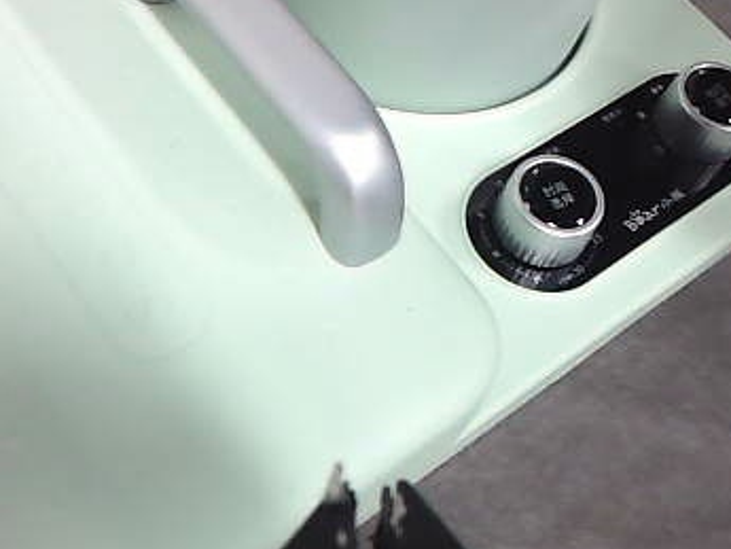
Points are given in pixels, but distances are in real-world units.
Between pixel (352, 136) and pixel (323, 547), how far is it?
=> 16.4 centimetres
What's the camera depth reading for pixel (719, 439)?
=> 36.7 centimetres
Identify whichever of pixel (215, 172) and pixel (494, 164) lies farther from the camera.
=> pixel (494, 164)
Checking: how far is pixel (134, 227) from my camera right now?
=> 26.6 centimetres
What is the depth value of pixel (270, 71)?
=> 25.7 centimetres
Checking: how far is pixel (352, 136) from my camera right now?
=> 25.1 centimetres
